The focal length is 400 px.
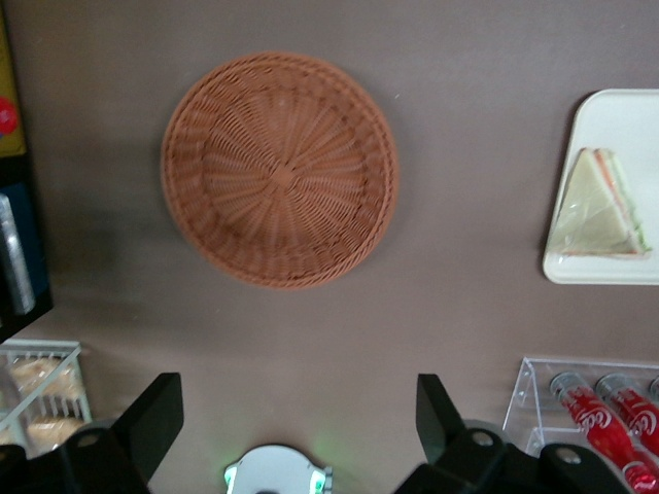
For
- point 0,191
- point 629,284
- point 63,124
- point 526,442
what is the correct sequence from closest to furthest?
point 0,191 < point 63,124 < point 629,284 < point 526,442

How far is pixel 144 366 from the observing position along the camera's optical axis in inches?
26.51

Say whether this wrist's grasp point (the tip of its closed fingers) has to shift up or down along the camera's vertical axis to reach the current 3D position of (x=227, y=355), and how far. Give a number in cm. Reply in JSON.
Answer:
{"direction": "down", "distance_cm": 11.9}

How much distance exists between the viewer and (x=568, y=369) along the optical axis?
0.656m

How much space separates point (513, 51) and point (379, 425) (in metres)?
0.614

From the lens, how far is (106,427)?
111mm

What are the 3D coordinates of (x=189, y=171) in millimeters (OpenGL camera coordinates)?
(-186, 106, -522)

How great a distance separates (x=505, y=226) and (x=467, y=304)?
0.131 meters

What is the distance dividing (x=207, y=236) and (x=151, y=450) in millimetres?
440

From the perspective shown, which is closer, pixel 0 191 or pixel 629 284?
pixel 0 191

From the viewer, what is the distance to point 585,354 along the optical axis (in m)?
0.646

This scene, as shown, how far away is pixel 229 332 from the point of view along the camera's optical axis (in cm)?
64.5

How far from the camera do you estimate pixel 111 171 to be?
0.550m

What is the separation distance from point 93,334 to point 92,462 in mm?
654

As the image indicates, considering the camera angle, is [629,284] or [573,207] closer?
[573,207]

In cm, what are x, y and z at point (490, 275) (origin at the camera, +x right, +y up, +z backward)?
(23.7, -3.4, -59.8)

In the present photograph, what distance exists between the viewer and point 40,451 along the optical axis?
2.295 ft

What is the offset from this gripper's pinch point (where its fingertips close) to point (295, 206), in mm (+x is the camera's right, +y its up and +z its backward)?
(-39, 116, -387)

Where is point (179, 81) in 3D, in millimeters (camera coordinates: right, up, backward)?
(-194, 217, -505)

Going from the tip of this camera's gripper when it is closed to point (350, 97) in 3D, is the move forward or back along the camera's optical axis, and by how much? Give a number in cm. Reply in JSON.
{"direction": "forward", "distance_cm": 29.4}

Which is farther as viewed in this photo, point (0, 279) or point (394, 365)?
point (394, 365)

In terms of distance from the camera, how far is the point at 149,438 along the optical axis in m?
0.122

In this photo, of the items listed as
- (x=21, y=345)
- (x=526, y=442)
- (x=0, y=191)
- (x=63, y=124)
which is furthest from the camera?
(x=526, y=442)

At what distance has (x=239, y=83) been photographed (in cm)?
47.4

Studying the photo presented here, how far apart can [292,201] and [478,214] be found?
0.261 meters

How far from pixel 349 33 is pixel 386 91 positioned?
81mm

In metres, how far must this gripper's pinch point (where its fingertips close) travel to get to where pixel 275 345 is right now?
0.505
